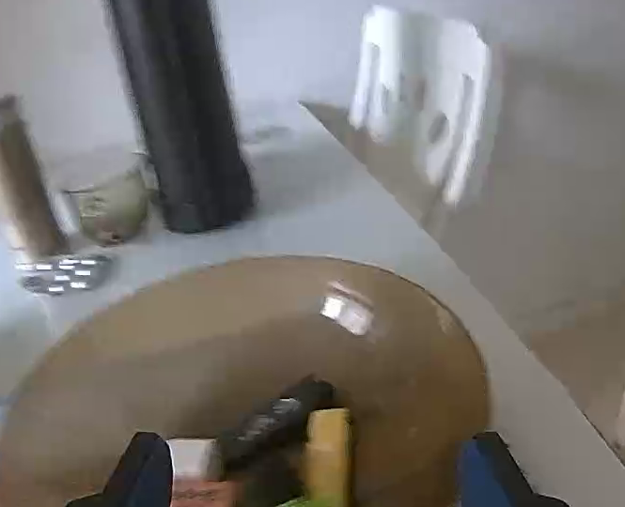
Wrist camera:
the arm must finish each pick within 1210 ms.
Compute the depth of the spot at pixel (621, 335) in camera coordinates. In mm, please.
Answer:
The depth at the spot at pixel (621, 335) is 1433 millimetres.
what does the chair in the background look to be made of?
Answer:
it looks like it's made of white plastic.
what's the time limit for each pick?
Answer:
each pick has to be done within 1210 ms.
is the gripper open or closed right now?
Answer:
it's open
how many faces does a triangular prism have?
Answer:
five faces
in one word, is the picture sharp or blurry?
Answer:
blurry
